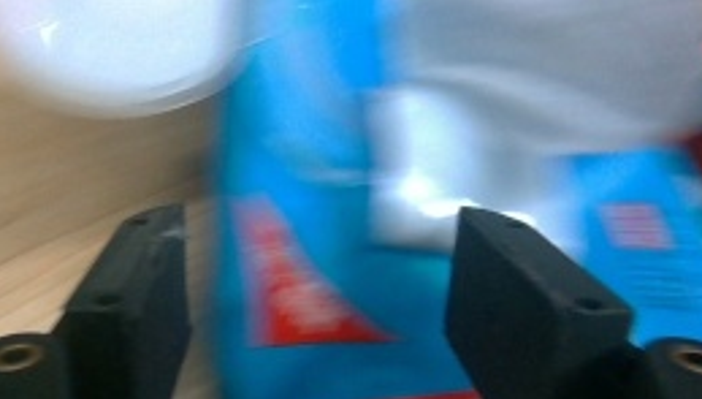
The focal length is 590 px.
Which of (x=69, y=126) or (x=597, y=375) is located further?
(x=69, y=126)

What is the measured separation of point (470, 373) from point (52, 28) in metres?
0.13

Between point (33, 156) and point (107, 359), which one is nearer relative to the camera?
point (107, 359)

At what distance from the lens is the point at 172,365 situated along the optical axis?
0.287 feet

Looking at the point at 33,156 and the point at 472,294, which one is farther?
the point at 33,156

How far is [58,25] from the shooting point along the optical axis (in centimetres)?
14.2

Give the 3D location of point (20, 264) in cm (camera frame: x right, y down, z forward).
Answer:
(-10.4, 2.0, 17.2)

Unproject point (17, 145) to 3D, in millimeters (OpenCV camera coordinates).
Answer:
(-121, -20, 201)

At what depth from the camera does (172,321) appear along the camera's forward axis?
8.7 centimetres

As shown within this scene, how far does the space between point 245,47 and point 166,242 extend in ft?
0.28

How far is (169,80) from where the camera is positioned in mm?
147

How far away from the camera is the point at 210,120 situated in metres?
0.23

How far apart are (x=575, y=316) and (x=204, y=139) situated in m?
0.17

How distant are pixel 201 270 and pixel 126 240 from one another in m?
0.10

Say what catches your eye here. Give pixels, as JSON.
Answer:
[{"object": "blue wipes pack", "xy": [329, 356]}]

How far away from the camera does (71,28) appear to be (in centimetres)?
14.3

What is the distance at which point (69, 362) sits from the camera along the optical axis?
66 mm

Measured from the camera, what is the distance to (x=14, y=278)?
0.17 metres
